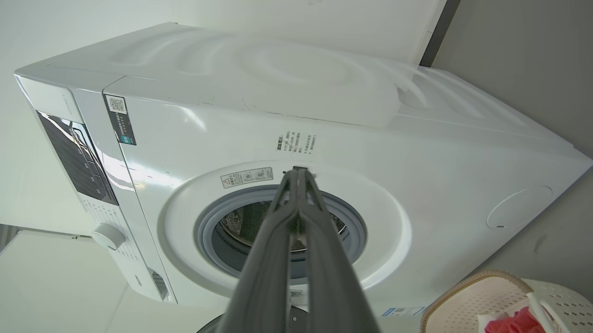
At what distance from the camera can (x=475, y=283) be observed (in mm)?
389

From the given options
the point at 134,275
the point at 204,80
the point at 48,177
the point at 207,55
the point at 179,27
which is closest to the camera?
the point at 204,80

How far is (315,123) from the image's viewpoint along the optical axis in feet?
0.916

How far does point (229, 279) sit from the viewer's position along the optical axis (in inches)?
22.03

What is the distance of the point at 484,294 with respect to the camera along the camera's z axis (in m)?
0.417

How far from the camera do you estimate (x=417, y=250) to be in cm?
45.4

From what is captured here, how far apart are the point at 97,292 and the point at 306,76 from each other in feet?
3.984

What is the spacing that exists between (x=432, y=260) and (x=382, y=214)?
0.622ft

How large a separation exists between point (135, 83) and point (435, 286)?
2.436 ft

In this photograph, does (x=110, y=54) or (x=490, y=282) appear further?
(x=490, y=282)

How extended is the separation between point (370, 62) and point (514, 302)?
64.0 centimetres

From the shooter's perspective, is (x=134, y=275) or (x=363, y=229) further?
(x=134, y=275)

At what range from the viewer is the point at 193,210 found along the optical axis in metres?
0.398

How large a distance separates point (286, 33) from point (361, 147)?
2.048 ft

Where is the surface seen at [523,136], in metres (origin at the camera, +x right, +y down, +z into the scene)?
(0.369, -0.043, 0.355)

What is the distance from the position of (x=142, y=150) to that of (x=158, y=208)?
11.7 centimetres

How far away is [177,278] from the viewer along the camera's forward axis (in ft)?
1.697

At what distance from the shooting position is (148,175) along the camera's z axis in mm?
327

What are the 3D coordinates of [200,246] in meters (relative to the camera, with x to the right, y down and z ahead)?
(-0.195, 0.172, 0.465)

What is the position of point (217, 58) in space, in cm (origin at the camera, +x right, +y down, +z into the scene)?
(-14.1, -19.2, 41.5)

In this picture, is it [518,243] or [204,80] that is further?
[518,243]

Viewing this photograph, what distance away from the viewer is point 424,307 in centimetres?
65.4

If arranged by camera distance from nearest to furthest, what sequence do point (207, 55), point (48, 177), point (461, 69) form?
point (207, 55), point (461, 69), point (48, 177)
